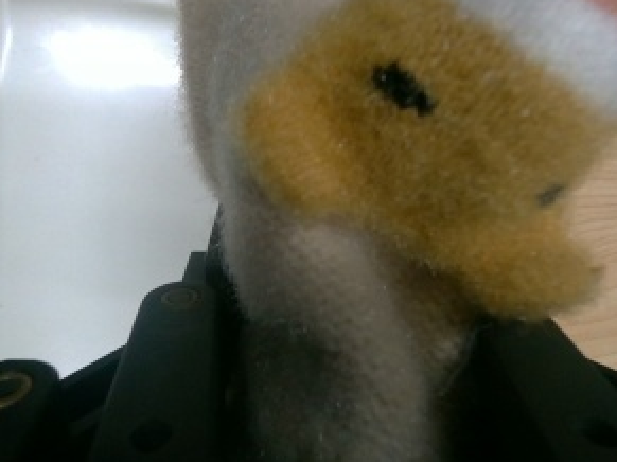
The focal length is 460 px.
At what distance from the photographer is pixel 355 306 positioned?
0.206ft

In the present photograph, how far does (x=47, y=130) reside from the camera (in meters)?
0.201

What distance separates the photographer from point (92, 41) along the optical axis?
20.8 centimetres

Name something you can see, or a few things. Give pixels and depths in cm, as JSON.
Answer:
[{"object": "plush toy", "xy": [422, 162], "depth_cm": 5.9}]

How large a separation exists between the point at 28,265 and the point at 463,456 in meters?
0.195

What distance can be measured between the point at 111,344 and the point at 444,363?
0.178 meters

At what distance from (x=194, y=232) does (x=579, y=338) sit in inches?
9.17

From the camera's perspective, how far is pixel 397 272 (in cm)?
6.6

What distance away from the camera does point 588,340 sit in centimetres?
28.2

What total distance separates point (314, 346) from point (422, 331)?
0.052ft

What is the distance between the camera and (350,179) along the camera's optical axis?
62mm

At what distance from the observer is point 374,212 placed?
63 mm

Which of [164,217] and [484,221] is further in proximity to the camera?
[164,217]

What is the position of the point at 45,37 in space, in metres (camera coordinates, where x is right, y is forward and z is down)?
(-0.120, 0.202, -0.088)

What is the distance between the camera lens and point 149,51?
0.215m

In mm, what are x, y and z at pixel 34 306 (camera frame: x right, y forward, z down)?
(-121, 196, 33)

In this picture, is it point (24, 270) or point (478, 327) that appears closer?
point (478, 327)

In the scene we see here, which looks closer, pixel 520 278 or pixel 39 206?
pixel 520 278
